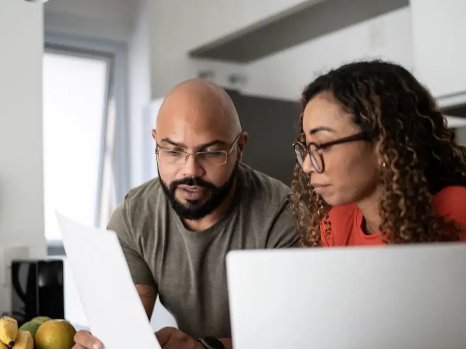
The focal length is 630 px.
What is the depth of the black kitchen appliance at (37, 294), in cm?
185.9
